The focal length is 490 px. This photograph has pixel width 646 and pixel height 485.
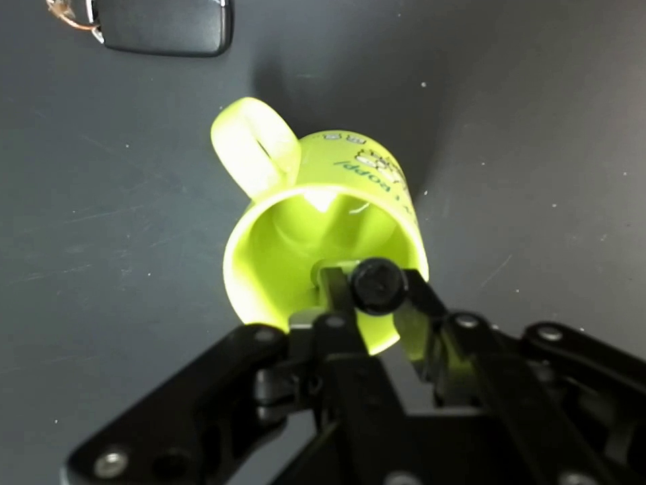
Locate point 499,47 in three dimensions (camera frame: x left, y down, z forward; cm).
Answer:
(-8.7, -9.7, 25.4)

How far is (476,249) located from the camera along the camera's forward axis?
30.4 cm

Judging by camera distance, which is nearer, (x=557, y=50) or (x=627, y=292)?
(x=557, y=50)

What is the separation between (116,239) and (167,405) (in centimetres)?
25.3

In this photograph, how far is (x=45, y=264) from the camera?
0.331 metres

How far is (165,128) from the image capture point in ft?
0.928

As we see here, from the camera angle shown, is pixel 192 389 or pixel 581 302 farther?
pixel 581 302

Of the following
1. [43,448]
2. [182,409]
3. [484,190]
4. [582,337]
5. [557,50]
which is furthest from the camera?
[43,448]

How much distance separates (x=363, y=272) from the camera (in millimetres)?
161

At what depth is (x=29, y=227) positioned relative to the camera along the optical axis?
0.319m

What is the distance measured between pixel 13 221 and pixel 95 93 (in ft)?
0.371

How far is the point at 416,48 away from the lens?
0.256 meters

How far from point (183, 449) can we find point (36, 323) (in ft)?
1.094

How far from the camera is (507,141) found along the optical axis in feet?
0.901

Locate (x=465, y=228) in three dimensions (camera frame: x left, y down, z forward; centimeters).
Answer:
(-8.4, -0.8, 29.9)

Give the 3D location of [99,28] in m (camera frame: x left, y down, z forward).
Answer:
(0.117, -0.112, 0.250)

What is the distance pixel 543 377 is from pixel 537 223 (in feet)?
0.635

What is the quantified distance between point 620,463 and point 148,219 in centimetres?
27.4

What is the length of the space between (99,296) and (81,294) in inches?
0.53

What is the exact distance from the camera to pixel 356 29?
0.254m

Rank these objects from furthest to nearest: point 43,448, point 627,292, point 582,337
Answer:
point 43,448 > point 627,292 > point 582,337

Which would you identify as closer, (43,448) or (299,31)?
(299,31)

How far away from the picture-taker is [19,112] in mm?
284
